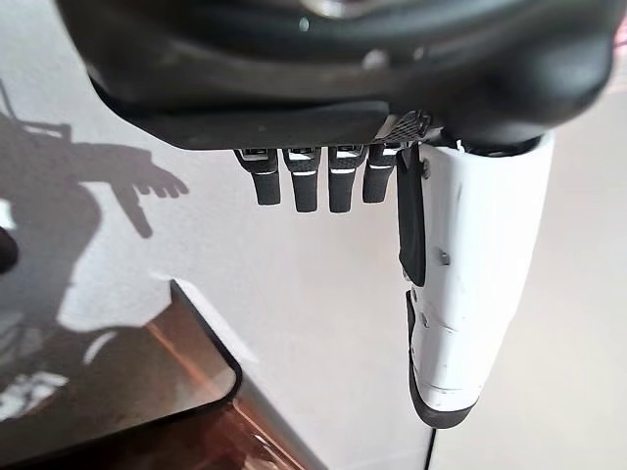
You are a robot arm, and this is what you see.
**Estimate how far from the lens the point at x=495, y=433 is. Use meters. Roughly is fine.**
1.15 m from the camera.

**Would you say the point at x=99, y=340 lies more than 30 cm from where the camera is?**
yes

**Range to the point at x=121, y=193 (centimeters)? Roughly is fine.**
I'd estimate 48 cm.

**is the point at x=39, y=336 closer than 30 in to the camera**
yes

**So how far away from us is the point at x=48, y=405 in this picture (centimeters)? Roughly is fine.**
Its depth is about 45 cm.

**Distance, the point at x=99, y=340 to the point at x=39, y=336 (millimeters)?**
Roughly 74 mm.

